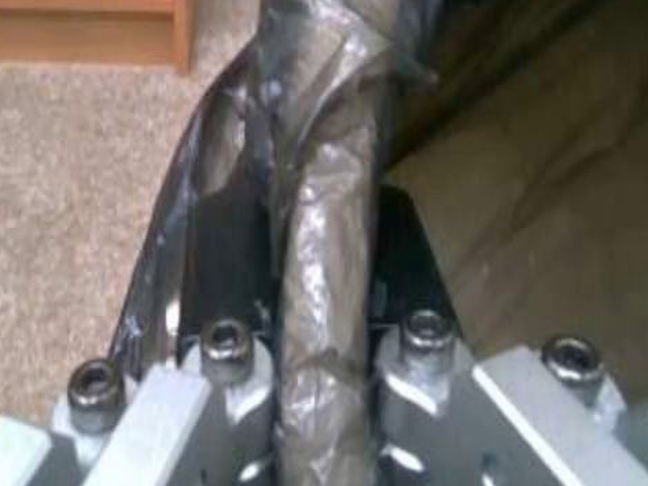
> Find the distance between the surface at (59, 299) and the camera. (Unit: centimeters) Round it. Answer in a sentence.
The surface at (59, 299) lies at roughly 50 centimeters from the camera.
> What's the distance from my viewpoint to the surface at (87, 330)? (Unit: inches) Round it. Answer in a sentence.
The z-distance from the camera to the surface at (87, 330) is 19 inches.
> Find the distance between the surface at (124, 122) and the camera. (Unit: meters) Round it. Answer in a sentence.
The surface at (124, 122) has a depth from the camera of 0.62 meters.
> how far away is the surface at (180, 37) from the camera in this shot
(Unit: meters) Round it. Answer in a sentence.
From where the picture was taken, the surface at (180, 37) is about 0.64 meters away.
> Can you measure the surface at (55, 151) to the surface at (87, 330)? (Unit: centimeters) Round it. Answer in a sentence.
Measured point to point, the surface at (55, 151) and the surface at (87, 330) are 16 centimeters apart.
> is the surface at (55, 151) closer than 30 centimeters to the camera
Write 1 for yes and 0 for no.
0
